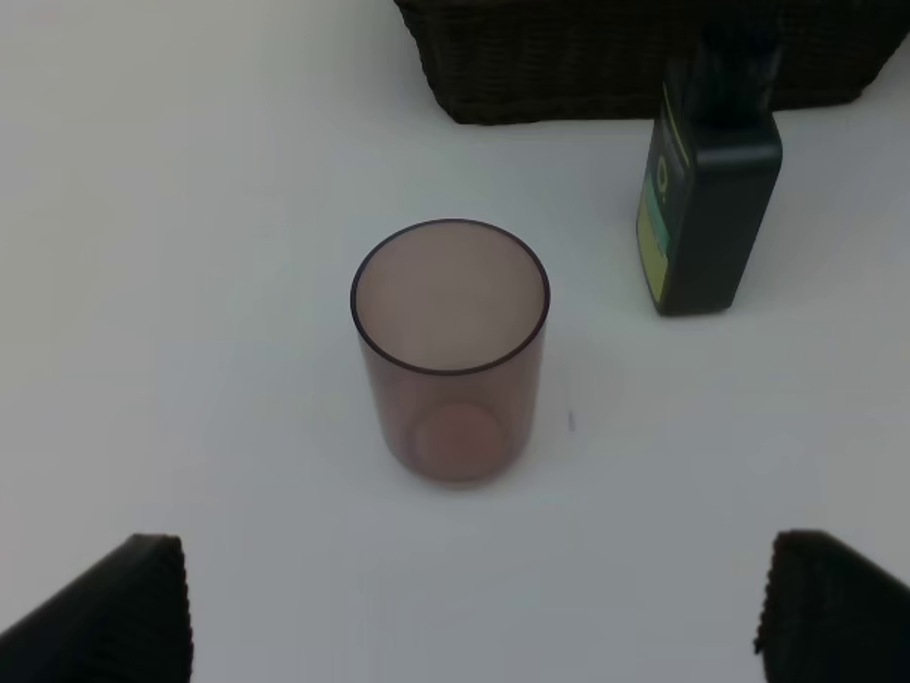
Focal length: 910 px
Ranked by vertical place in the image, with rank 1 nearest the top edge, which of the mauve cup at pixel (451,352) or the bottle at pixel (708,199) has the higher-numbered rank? The mauve cup
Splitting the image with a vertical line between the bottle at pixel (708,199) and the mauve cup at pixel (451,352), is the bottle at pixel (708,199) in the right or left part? Right
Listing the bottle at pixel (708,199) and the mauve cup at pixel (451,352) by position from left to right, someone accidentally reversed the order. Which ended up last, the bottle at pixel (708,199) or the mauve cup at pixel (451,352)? The mauve cup
